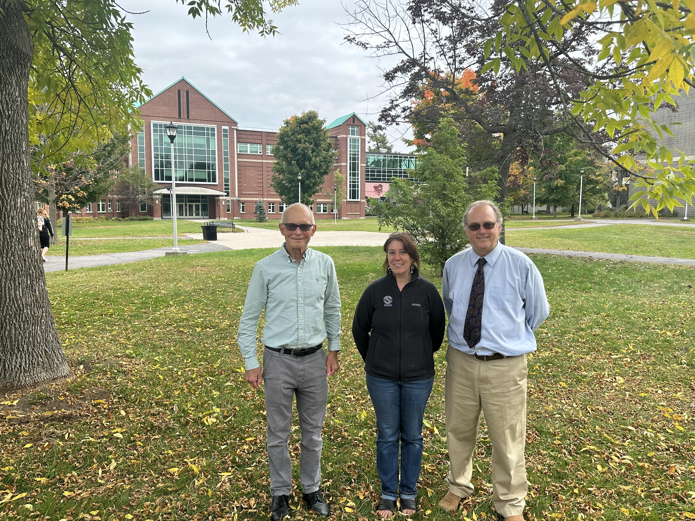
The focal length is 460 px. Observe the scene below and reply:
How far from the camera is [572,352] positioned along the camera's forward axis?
638cm

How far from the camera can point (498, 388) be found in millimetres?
2819

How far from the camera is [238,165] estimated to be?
60.6 m

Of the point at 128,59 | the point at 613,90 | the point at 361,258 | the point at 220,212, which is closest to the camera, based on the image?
the point at 613,90

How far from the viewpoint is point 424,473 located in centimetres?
359

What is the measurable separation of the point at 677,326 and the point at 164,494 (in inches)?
314

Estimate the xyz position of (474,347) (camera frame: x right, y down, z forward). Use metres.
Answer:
(0.78, 0.54, 2.84)

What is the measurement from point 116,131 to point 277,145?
46.1m

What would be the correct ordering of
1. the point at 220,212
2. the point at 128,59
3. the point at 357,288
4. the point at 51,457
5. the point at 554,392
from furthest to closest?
the point at 220,212 → the point at 357,288 → the point at 128,59 → the point at 554,392 → the point at 51,457

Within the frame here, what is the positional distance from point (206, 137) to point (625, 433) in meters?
59.7

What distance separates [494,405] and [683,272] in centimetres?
1271

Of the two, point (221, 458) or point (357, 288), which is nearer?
point (221, 458)

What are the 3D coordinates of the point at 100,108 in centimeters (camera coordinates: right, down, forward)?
(-364, -225, 690)

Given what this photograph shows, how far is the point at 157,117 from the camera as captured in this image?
55292 millimetres

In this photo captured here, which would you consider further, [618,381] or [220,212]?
[220,212]

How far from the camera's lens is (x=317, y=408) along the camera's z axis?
3088 mm

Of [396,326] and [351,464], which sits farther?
[351,464]

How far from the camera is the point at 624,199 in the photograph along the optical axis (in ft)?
199

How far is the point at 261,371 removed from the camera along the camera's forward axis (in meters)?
3.03

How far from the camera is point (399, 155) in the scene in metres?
72.2

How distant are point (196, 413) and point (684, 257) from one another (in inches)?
678

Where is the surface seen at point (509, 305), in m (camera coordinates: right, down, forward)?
(1.00, 0.28, 2.82)

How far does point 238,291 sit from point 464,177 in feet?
19.6
